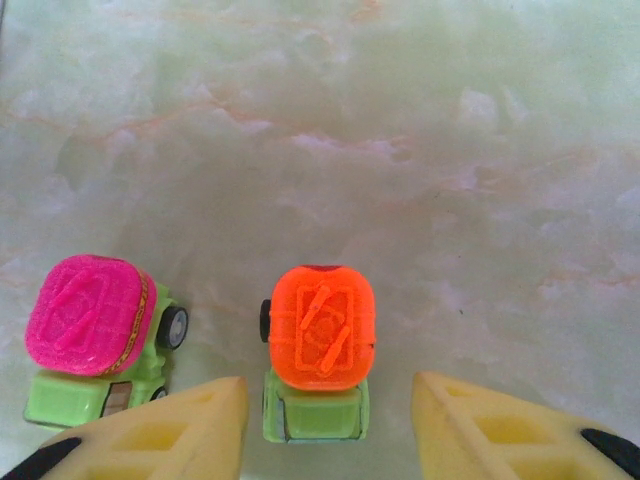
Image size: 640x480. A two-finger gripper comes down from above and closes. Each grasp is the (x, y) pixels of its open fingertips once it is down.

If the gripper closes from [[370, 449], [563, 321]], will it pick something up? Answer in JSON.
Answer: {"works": false, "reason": "finger_hits_object"}

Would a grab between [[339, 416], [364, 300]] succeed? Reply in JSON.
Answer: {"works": false, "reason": "too_narrow"}

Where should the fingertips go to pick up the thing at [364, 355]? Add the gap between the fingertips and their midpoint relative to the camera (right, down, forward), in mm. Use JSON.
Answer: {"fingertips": [[228, 401], [401, 316]], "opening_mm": 56, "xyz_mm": [-2, 34, 113]}

